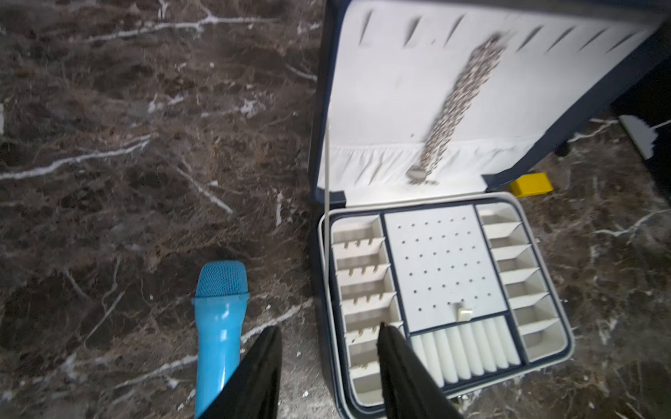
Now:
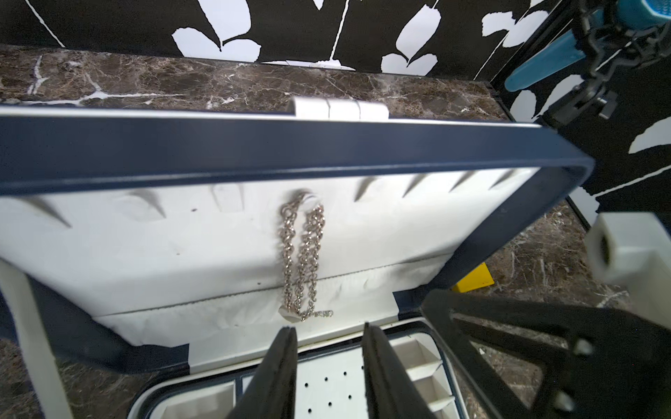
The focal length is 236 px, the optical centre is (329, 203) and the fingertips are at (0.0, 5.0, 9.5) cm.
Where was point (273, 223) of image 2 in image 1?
[460, 68]
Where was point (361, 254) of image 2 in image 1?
[487, 117]
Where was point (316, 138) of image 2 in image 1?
out of view
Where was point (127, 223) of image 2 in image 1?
[393, 48]
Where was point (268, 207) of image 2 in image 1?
[469, 49]
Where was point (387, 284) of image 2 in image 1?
[484, 159]
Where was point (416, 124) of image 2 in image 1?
out of view
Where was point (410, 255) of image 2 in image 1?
[514, 129]
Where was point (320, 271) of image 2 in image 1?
[457, 128]
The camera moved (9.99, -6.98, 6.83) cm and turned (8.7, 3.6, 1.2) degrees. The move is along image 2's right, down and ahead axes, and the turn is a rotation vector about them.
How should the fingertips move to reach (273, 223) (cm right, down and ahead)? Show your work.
Match in image 1: (460, 68)
Lens distortion: small
With the camera's turn undone = (460, 68) rotated by (-8.7, -3.6, -1.2) degrees = (431, 113)
Shift in x = 431 - 273 = 158 px
Pixels from centre = 431 - 329 = 102 px
Depth = (focal length * move right - pixels from centre * move ahead) / shift = (236 * 9.99 - 102 * 6.83) / 158 = (2357.64 - 696.66) / 158 = 1660.98 / 158 = 10.5 cm
Right of the camera = (x - centre x) * depth / focal length = (273 - 329) * 10.5 / 236 = -2.5 cm
Down from the camera = (y - centre y) * depth / focal length = (223 - 203) * 10.5 / 236 = 0.9 cm
Offset = (right, down, depth) - fingertips = (-2.5, 0.9, 10.5) - (0.0, 5.0, 9.5) = (-2.5, -4.1, 1.0) cm
Between the fingers? no
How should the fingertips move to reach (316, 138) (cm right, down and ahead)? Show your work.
Match in image 1: out of view, so can't triangulate
Depth by eye ~ 7.7 cm
Right of the camera = (x - centre x) * depth / focal length = (316 - 329) * 7.7 / 236 = -0.4 cm
Down from the camera = (y - centre y) * depth / focal length = (138 - 203) * 7.7 / 236 = -2.1 cm
Offset = (right, down, depth) - fingertips = (-0.4, -2.1, 7.7) - (0.0, 5.0, 9.5) = (-0.4, -7.1, -1.8) cm
Between the fingers? no
